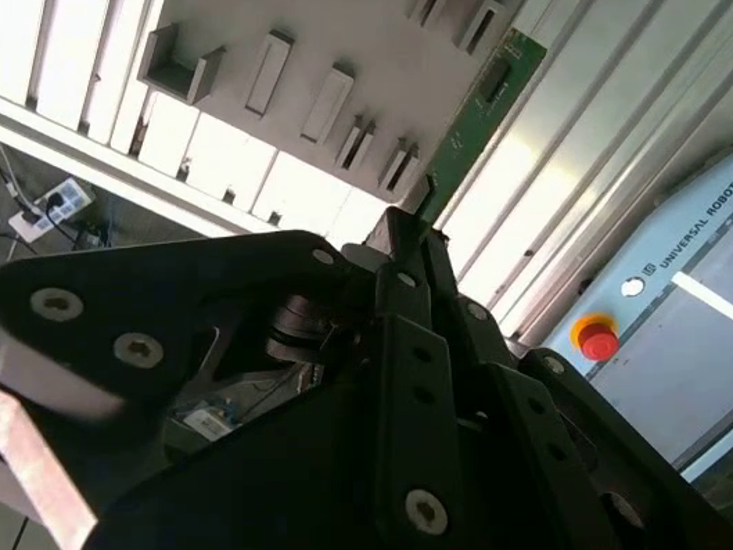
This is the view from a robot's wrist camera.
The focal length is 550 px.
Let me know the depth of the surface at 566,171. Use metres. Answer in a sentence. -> It's roughly 0.415 metres from the lens.
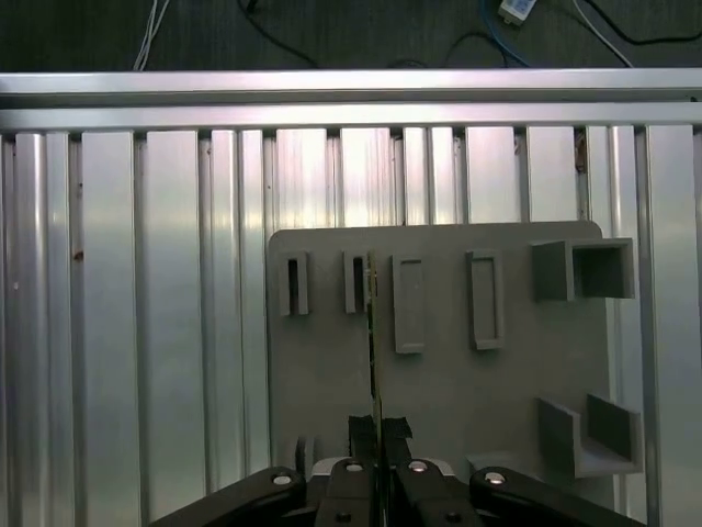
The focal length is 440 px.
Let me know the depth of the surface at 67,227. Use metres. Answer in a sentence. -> It's roughly 0.264 metres from the lens.
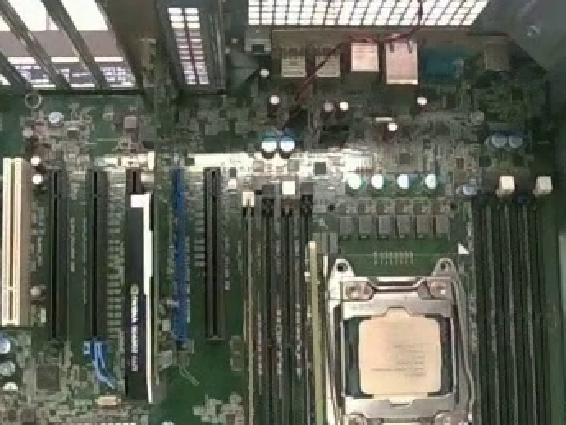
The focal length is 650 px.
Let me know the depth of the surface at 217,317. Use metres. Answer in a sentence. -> It's roughly 0.334 metres from the lens.
